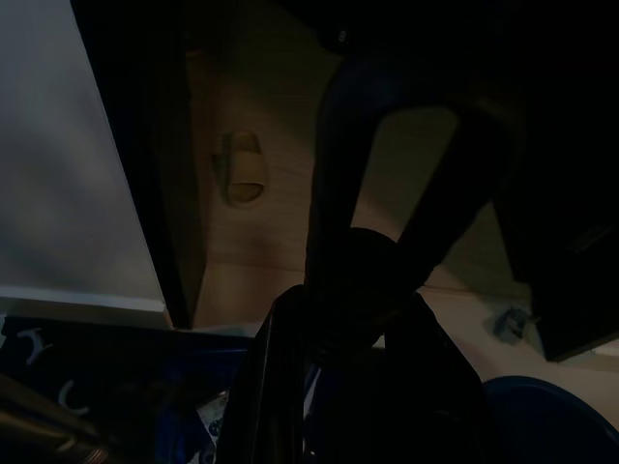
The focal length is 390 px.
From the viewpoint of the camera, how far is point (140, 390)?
637 millimetres

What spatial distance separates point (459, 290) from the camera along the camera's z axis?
851mm

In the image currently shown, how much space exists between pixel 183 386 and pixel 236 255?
0.882 feet

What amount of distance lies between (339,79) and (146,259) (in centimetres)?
52.8

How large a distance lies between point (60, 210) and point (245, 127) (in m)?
0.63

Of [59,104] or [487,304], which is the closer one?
[59,104]

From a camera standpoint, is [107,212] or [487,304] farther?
[487,304]

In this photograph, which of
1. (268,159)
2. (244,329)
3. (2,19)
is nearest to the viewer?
(2,19)

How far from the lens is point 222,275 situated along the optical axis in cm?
78.2

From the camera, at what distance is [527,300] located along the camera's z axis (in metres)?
0.86

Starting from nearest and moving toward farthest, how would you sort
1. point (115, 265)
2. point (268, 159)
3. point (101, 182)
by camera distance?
1. point (101, 182)
2. point (115, 265)
3. point (268, 159)

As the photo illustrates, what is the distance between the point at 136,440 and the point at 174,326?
0.598ft

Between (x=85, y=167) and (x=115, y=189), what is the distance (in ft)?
0.12

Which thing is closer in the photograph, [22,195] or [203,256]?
[22,195]

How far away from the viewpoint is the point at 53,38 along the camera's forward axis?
0.28 metres

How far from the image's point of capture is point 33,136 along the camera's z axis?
355 millimetres

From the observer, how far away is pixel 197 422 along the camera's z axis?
0.62 meters

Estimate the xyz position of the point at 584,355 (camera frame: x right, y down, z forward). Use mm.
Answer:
(533, 248, 762)

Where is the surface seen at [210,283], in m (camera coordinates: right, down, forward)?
(-0.197, 0.109, 0.768)

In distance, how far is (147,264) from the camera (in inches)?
21.19

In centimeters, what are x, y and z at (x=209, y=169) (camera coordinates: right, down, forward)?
(-23.8, -13.6, 91.6)

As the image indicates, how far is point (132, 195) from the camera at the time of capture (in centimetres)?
41.3
